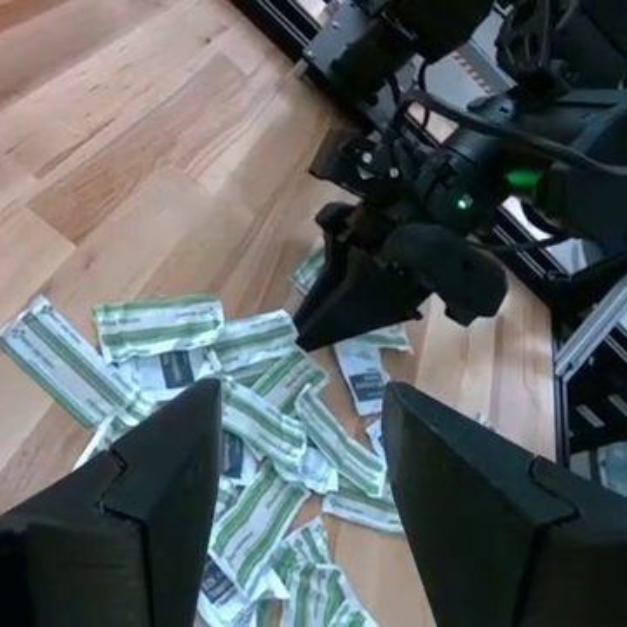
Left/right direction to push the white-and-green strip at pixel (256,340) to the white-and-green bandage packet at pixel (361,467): right.
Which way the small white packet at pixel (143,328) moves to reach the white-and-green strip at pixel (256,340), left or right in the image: right.
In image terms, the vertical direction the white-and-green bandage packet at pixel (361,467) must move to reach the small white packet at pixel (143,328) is up.
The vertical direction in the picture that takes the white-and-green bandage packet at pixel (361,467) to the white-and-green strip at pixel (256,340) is up.
